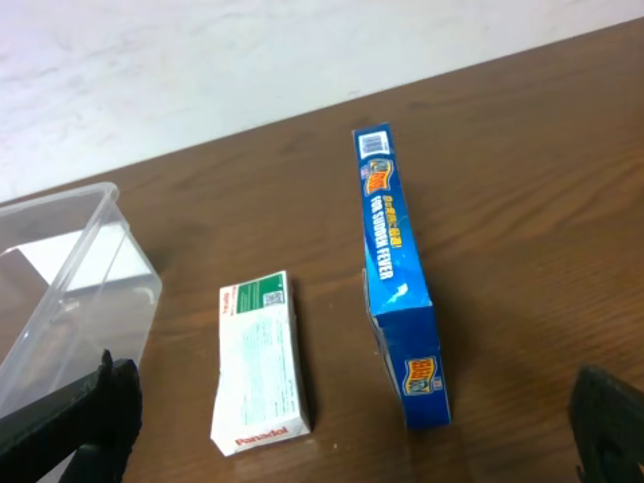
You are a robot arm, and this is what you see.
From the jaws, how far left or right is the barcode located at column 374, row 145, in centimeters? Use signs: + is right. 1.2
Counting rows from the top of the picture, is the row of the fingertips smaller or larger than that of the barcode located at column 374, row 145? larger
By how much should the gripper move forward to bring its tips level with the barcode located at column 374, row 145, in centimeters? 20.4
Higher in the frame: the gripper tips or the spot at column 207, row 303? the spot at column 207, row 303
